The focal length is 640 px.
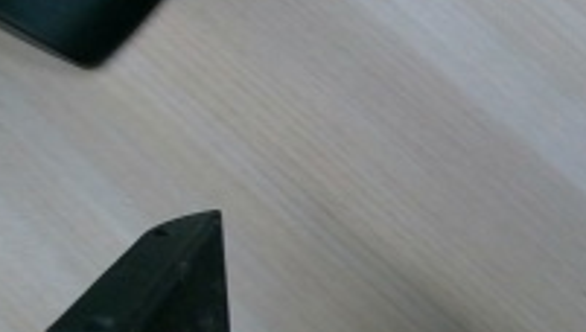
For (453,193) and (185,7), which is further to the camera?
(185,7)

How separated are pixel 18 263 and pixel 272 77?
0.07 meters

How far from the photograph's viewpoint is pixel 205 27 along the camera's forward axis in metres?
0.17

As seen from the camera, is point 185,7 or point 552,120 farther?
point 185,7

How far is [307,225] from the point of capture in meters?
0.15

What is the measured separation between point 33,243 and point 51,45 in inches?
1.85

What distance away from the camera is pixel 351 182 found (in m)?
0.15

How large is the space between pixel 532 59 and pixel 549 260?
49 mm

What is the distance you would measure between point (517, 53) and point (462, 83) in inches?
0.62

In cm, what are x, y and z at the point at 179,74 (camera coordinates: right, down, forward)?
(-2.7, -2.2, 16.3)

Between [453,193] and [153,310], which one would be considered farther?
[453,193]

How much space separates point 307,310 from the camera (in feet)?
0.47

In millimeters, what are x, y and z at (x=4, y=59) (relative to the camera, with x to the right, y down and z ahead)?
(-71, -26, 171)

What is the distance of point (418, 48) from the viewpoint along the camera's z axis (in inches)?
6.11

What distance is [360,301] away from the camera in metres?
0.14

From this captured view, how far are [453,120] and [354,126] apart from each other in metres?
0.02

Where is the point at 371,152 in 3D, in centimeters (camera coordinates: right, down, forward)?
(1.9, -0.3, 15.1)

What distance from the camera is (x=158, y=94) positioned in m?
0.16

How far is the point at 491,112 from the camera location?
0.488ft

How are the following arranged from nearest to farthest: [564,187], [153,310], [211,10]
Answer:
1. [153,310]
2. [564,187]
3. [211,10]

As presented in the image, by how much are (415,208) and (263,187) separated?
0.04m

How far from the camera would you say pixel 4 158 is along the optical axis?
0.17 metres

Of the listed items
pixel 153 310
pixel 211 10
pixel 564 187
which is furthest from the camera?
pixel 211 10
